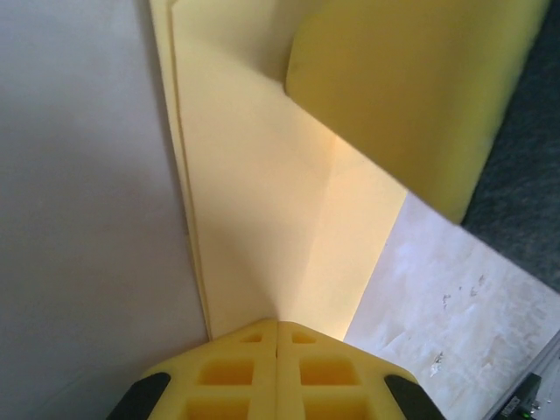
**Which way, and how far, should the hand shift sideways to be centered on the yellow paper at x=292, y=213? I need it in millimetres. Roughly is fine. Format: JSON Positive means right.**
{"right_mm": 4}

**At what distance from the camera does the yellow paper at x=292, y=213 appear? I need it in millimetres. Roughly is fine. Format: JSON**
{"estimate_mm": 87}

**Up-down offset from the TCP line to the yellow paper at x=292, y=213, per the wrist camera? I need it in millimetres. Roughly is fine. Format: JSON Use signs: + is up.**
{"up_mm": 33}

